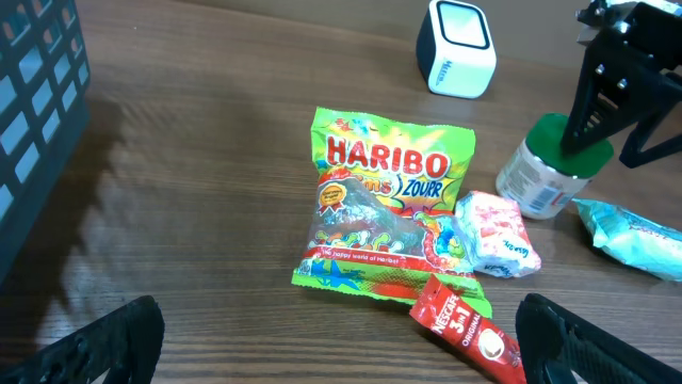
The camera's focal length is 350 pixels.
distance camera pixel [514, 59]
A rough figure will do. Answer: 634 mm
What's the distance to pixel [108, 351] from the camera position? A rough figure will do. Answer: 72 mm
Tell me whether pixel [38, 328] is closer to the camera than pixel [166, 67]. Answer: yep
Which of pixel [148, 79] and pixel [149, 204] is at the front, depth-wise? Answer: pixel [149, 204]
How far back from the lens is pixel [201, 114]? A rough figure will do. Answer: 350 mm
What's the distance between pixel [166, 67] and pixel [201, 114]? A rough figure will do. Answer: 95 mm
